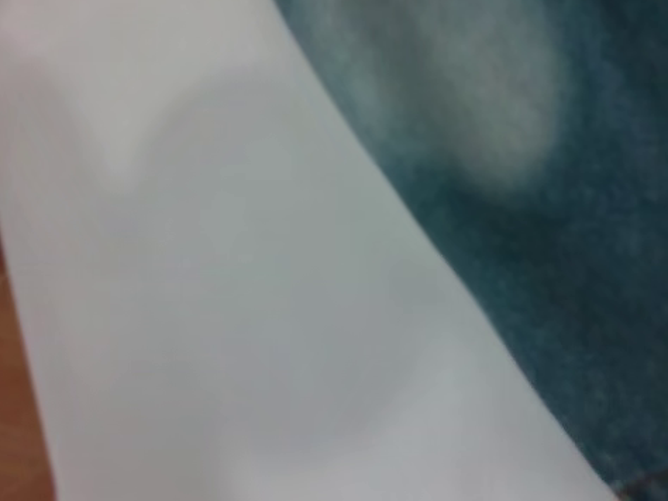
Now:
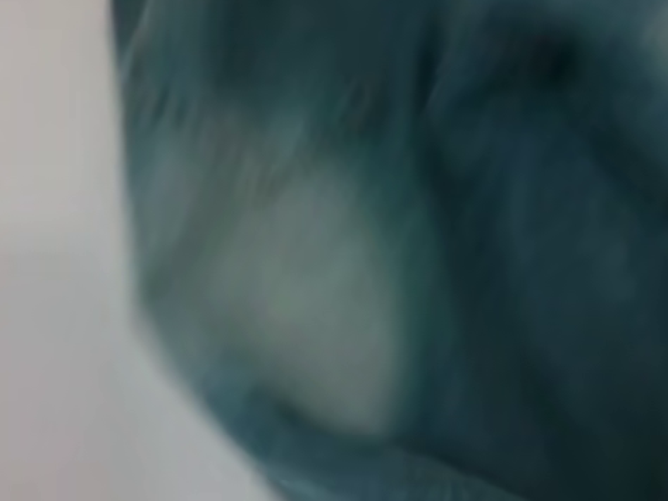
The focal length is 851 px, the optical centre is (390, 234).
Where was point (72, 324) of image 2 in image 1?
[278, 116]
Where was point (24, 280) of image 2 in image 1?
[230, 92]
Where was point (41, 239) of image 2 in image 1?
[234, 56]
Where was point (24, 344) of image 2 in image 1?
[244, 140]
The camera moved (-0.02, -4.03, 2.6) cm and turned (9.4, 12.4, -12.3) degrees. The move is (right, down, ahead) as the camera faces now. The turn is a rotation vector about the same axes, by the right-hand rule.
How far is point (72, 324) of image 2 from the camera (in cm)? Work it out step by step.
Match in image 1: (278, 116)
Lens distortion: small
With the camera's turn undone = (278, 116) rotated by (-9.4, -12.4, 12.3) degrees = (100, 211)
Disparity in y = 211 - 324 = -113 px
Pixels from centre = 211 - 234 = -23 px
Depth = (focal length × move down - pixels from centre × move ahead) / disparity = (851 × (-4.03) - (-23) × 2.6) / (-113) = (-3429.53 - (-59.8)) / (-113) = -3369.73 / (-113) = 29.8 cm
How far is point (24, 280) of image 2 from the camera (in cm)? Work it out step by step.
Match in image 1: (230, 92)
Lens distortion: small
With the camera's turn undone = (230, 92) rotated by (-9.4, -12.4, 12.3) degrees = (55, 175)
Disparity in y = 175 - 280 = -105 px
Pixels from centre = 175 - 234 = -59 px
Depth = (focal length × move down - pixels from centre × move ahead) / disparity = (851 × (-4.03) - (-59) × 2.6) / (-105) = (-3429.53 - (-153.4)) / (-105) = -3276.13 / (-105) = 31.2 cm
